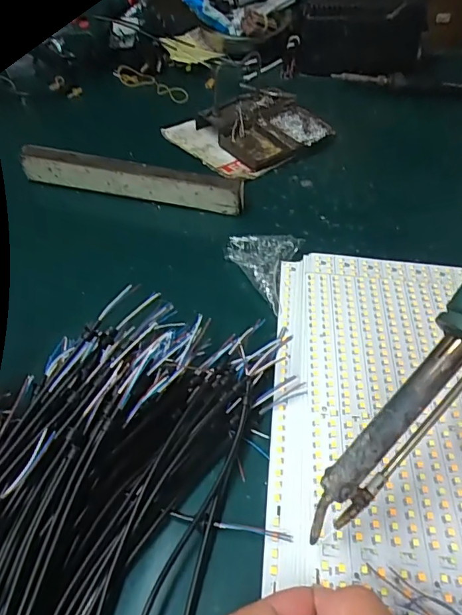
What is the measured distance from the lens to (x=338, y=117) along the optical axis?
538 mm

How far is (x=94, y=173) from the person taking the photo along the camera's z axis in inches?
15.87

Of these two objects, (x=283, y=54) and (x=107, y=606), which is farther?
(x=283, y=54)

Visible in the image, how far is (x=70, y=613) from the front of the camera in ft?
0.683

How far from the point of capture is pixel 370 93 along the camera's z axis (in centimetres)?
56.5

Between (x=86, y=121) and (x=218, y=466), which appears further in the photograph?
(x=86, y=121)

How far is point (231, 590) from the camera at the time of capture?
22.0 centimetres

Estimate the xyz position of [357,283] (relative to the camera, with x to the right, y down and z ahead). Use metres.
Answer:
(0.093, -0.018, 0.337)

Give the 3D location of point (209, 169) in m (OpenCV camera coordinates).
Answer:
(-0.022, -0.139, 0.459)

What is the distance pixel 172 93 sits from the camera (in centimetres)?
54.0

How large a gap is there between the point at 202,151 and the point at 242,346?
26.3 cm

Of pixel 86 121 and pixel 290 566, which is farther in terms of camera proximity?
pixel 86 121

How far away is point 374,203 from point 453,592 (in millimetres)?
325

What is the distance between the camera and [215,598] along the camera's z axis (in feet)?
0.711

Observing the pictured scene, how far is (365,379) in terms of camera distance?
28.2cm

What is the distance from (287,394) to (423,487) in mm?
88

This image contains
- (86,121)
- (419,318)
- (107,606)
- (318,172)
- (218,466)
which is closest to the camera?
(107,606)

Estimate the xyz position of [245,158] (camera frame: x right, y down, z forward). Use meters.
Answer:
(0.015, -0.148, 0.452)

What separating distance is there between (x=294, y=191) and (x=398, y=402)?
289mm

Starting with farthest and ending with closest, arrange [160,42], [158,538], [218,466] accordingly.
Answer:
[160,42] → [218,466] → [158,538]

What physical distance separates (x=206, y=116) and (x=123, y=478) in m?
0.373

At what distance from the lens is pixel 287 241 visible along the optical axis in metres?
0.377

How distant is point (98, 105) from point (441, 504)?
20.49 inches
